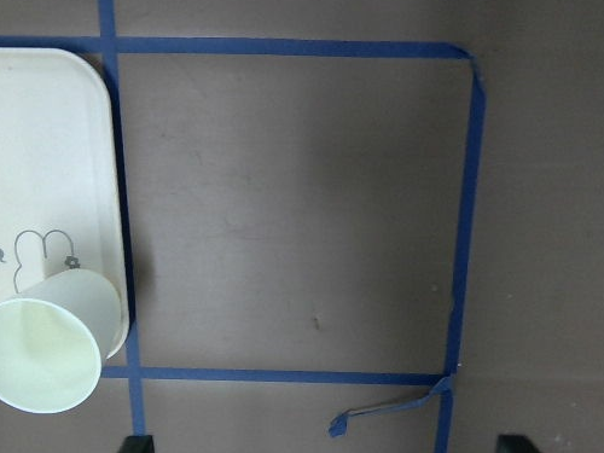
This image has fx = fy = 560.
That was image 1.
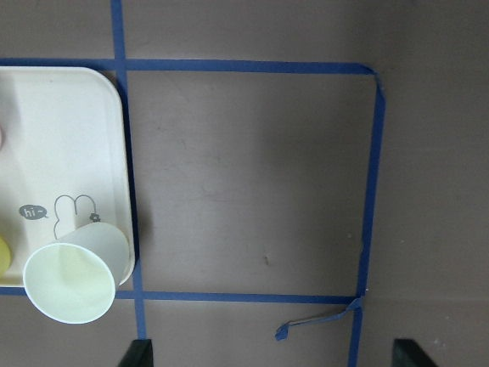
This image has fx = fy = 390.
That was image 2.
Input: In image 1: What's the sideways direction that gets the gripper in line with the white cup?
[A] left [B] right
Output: A
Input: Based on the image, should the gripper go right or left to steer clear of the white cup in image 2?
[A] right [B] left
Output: A
